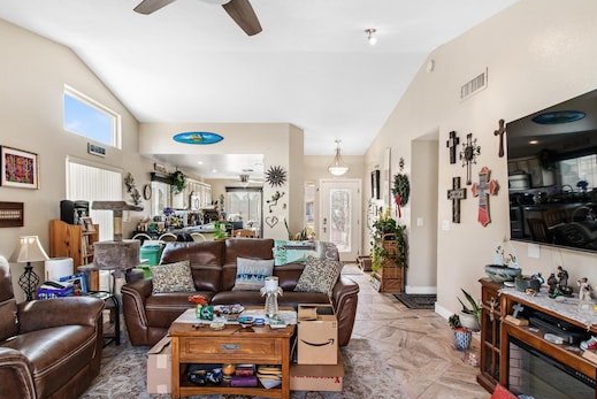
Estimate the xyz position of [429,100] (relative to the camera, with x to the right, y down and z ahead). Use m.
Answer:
(1.74, -1.31, 4.53)

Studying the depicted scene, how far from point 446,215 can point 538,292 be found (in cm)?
188

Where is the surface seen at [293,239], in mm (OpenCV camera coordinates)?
(-94, 767, 6175)

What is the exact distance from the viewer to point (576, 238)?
2.10m

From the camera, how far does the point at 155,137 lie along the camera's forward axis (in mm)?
6038

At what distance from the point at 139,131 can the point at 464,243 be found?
5564mm

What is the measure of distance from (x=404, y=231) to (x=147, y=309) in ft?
12.8

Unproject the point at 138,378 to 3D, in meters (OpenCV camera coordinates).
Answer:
(-1.27, 1.43, 2.51)

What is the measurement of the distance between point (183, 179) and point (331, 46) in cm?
486

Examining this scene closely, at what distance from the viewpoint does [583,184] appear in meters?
2.02

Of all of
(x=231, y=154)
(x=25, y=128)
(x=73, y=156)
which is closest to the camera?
(x=25, y=128)

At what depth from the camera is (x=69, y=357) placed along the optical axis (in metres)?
2.06

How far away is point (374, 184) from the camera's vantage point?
7.18 metres

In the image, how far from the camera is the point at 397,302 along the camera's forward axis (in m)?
4.72

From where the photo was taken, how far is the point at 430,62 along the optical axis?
4405 mm

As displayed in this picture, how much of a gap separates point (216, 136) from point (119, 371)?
4272 millimetres

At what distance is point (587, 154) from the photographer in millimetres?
2005

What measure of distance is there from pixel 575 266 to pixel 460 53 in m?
2.55

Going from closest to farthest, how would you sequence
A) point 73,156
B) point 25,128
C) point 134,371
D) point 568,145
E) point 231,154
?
1. point 568,145
2. point 134,371
3. point 25,128
4. point 73,156
5. point 231,154

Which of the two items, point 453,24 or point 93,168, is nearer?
point 453,24

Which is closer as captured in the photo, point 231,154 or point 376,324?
point 376,324

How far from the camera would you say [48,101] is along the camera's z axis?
3.81m

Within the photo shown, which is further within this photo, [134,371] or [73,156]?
[73,156]
